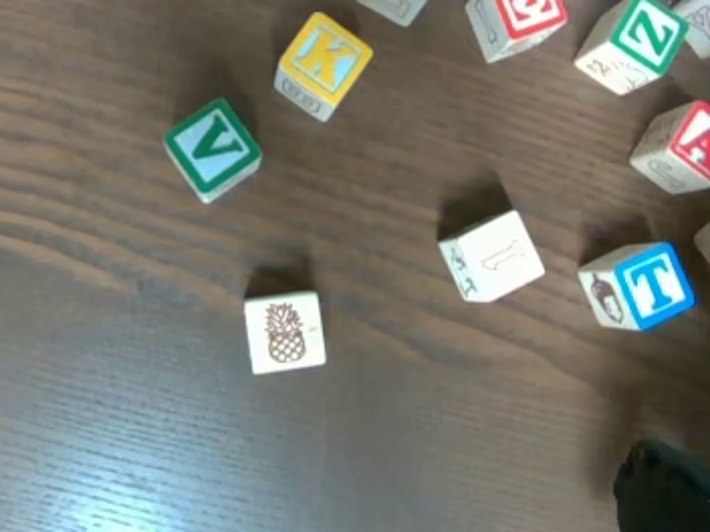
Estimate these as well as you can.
For the spot at pixel (x=47, y=436) and the spot at pixel (x=567, y=402), whose distance to the camera is larger?
Comparing the spot at pixel (x=47, y=436) with the spot at pixel (x=567, y=402), the object at greater depth is the spot at pixel (x=567, y=402).
